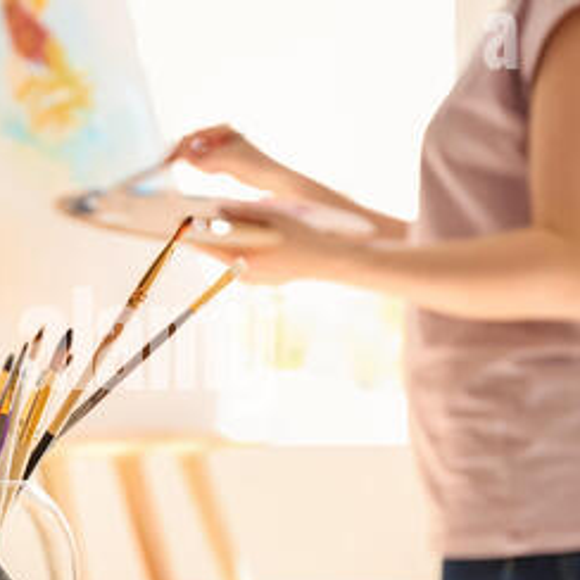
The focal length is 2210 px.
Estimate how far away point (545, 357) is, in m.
1.94
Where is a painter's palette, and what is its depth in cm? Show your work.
Location: (200, 207)
Edge pixels: (58, 205), (372, 229)
Apparent size = √((372 − 58)² + (229 − 205)²) = 315 px
Real size ≈ 35.5 cm
Depth = focal length × real size ÷ apparent size = 2210 × 35.5 ÷ 315 = 249.1 cm
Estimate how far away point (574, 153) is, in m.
1.84
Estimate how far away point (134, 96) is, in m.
2.65
